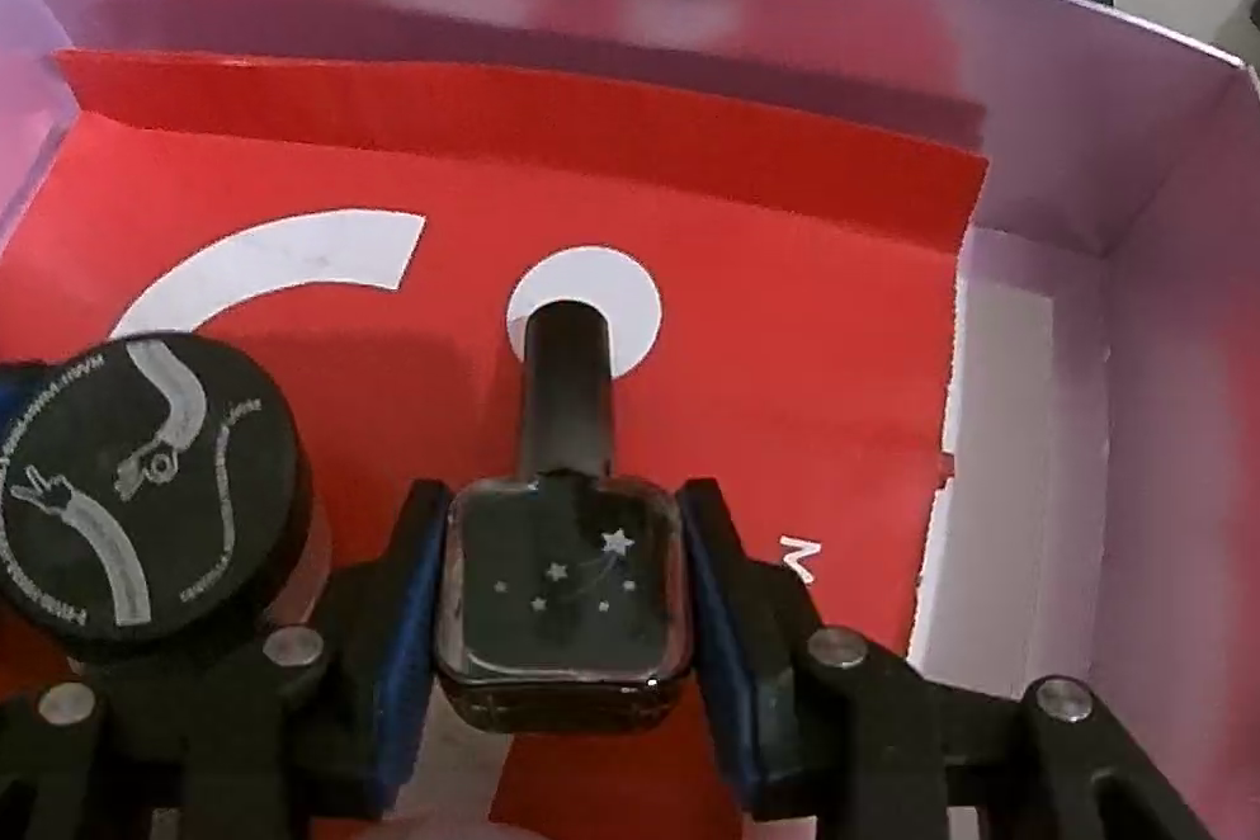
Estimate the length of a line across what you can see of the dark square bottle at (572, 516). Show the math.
Physical size ~ 3.3 cm
Edge pixels: (452, 521), (679, 513)
Apparent size = sqrt((679 - 452)**2 + (521 - 513)**2) = 227 px
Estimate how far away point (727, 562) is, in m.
0.097
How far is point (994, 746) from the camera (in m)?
0.064
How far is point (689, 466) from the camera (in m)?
0.143
